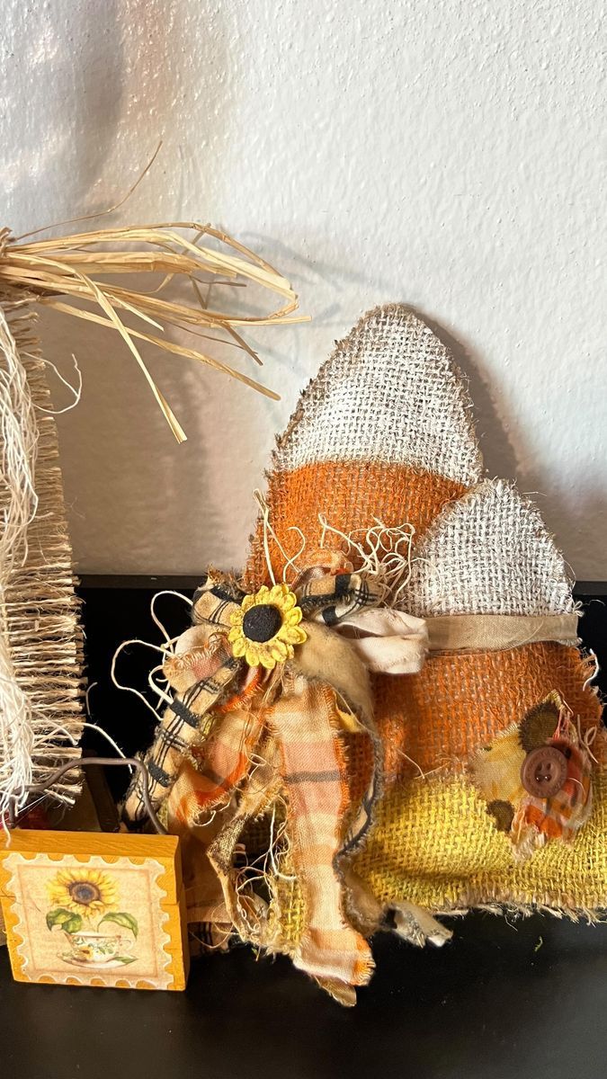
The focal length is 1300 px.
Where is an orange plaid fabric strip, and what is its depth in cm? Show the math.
Pixel: (318, 826)
Endpoints: (301, 680), (338, 980)
Apparent span = √((338 - 301)² + (980 - 680)²) = 302 px
Physical span ≈ 10.0 cm
Distance from the camera = focal length × physical span / apparent span = 1300 × 10.0 / 302 = 43.0 cm
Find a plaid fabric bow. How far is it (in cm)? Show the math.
Pixel: (297, 726)
Endpoints: (294, 959), (323, 551)
Apparent span = √((323 - 294)² + (959 - 551)²) = 409 px
Physical span ≈ 13.5 cm
Distance from the camera = focal length × physical span / apparent span = 1300 × 13.5 / 409 = 42.9 cm
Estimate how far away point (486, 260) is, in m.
0.464
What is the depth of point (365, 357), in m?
0.461
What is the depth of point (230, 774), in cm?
44.5
